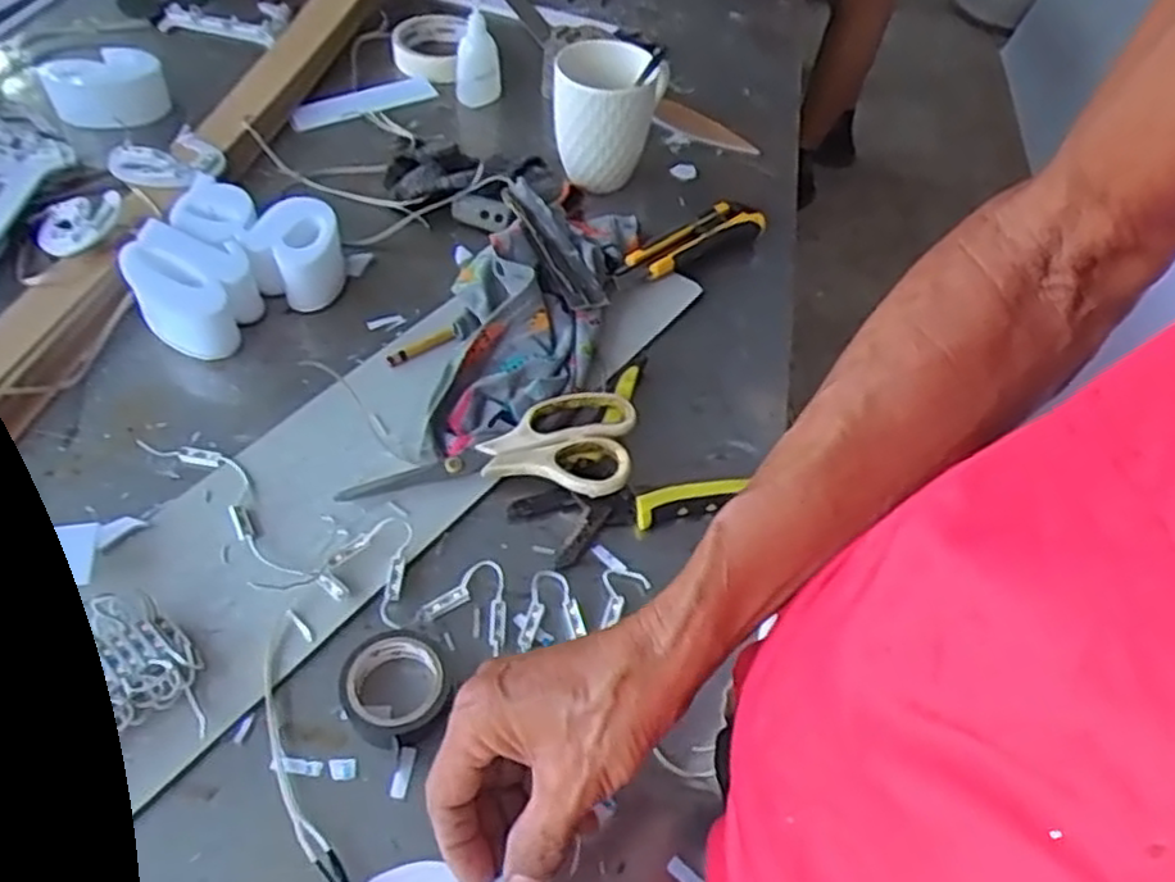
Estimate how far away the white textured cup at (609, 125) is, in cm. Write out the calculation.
Edges: (609, 39), (609, 193)
Real span ≈ 12.9 cm
Span in the image = 193 − 39 = 154 px
Focal length ≈ 880 px
Distance = focal length × real span / span in the image = 880 × 12.9 / 154 = 73.7 cm
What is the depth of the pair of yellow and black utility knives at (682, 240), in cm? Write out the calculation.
Edges: (616, 276), (760, 210)
Real span ≈ 12.7 cm
Span in the image = √((760 − 616)² + (276 − 210)²) = 158 px
Distance = focal length × real span / span in the image = 880 × 12.7 / 158 = 70.7 cm
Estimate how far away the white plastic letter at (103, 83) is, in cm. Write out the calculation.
Edges: (42, 87), (168, 87)
Real span ≈ 11.0 cm
Span in the image = 168 − 42 = 126 px
Distance = focal length × real span / span in the image = 880 × 11.0 / 126 = 76.8 cm
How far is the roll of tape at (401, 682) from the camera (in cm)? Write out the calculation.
Edges: (389, 631), (389, 748)
Real span ≈ 6.1 cm
Span in the image = 748 − 631 = 117 px
Distance = focal length × real span / span in the image = 880 × 6.1 / 117 = 45.9 cm
